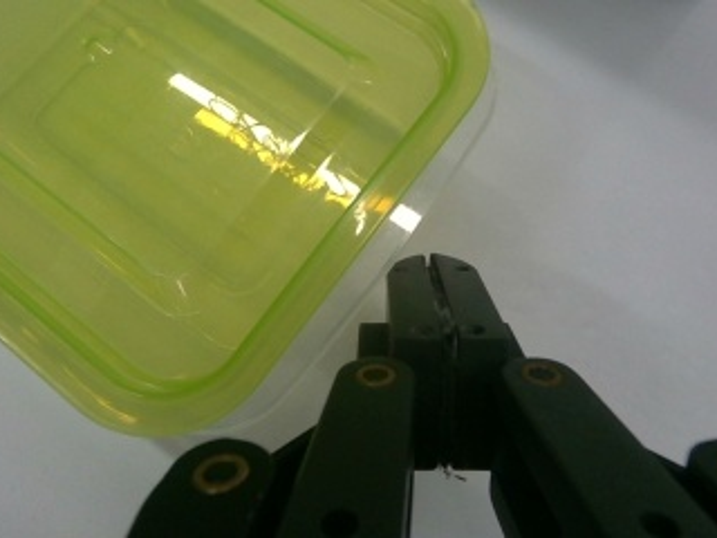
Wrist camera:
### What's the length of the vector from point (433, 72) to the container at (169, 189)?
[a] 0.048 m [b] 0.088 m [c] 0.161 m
[b]

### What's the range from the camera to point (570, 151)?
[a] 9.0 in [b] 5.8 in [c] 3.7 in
[b]

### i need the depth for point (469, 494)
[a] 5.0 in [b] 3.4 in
[a]

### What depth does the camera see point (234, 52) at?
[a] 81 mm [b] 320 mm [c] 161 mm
[c]

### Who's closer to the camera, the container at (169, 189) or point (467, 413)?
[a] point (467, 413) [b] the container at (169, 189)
[a]

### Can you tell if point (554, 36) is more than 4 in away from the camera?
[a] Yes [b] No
[a]

